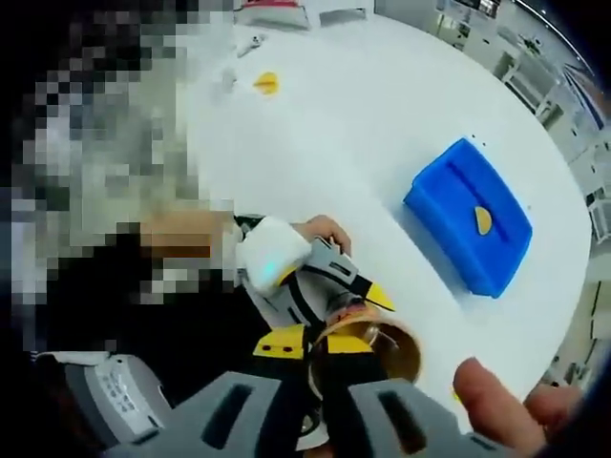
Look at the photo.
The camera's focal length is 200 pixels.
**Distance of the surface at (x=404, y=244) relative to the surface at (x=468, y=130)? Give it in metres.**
0.357 metres

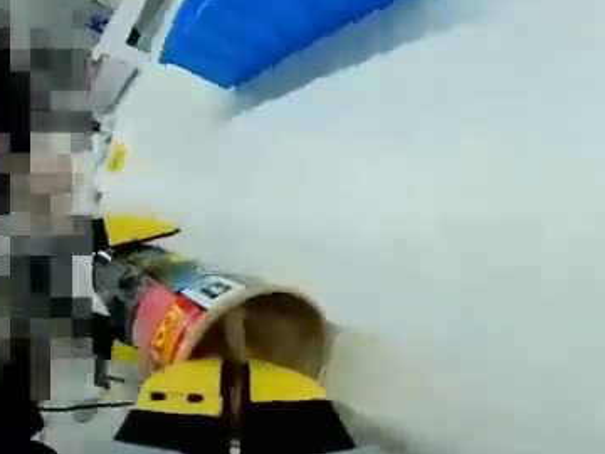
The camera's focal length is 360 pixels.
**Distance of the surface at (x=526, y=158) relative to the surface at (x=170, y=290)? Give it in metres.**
0.144 metres

